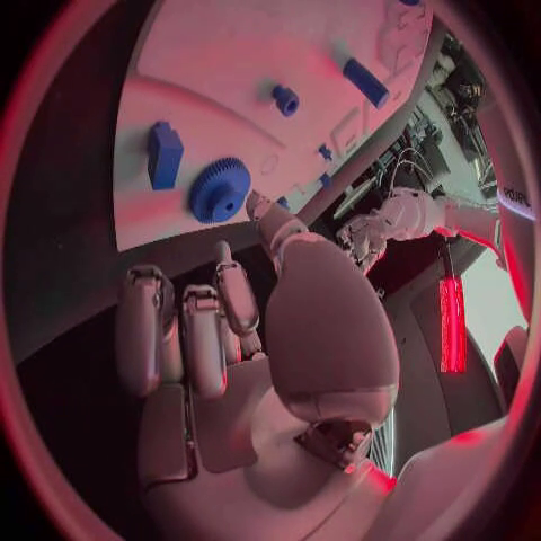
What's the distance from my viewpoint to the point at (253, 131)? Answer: Around 0.10 m.
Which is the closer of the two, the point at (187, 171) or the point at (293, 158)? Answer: The point at (187, 171).
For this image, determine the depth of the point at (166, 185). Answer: Around 0.07 m.
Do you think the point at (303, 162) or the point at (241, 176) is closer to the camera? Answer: The point at (241, 176).
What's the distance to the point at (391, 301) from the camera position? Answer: Around 2.29 m.
